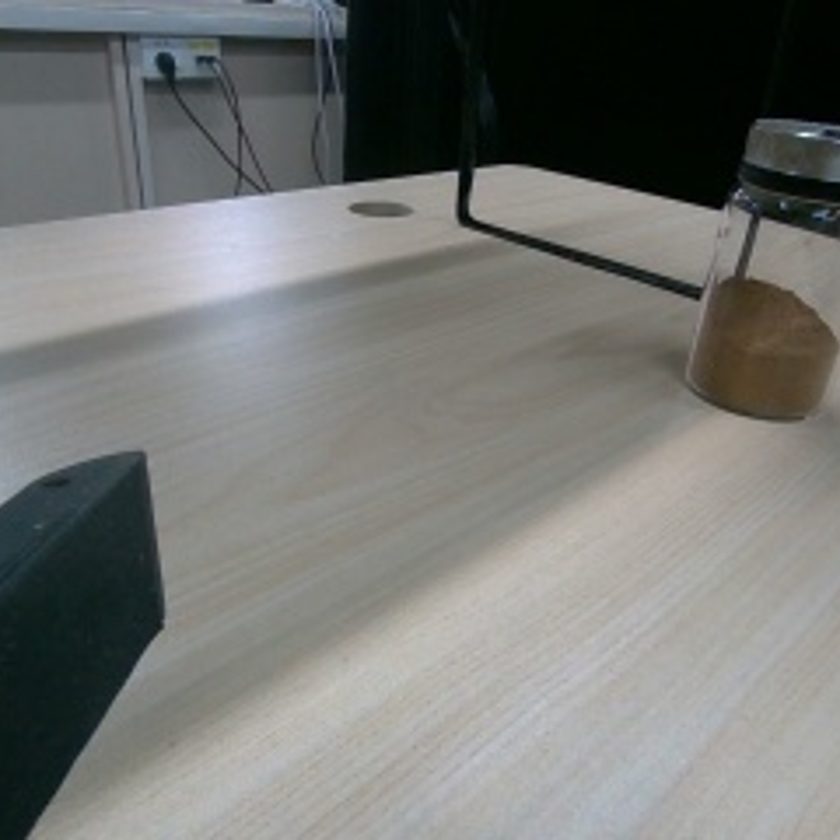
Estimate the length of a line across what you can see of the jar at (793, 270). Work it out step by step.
Physical span ≈ 10.7 cm
Edge pixels: (757, 413), (829, 128)
Span in the image = √((829 - 757)² + (413 - 128)²) = 294 px
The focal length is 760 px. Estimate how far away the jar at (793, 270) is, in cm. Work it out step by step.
Depth = focal length × physical span / span in the image = 760 × 10.7 / 294 = 27.7 cm
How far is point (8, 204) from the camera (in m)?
1.486
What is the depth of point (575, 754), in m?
0.161
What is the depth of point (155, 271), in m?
0.414
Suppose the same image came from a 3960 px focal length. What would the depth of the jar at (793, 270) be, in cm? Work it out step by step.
Depth = focal length × physical span / span in the image = 3960 × 10.7 / 294 = 144.1 cm
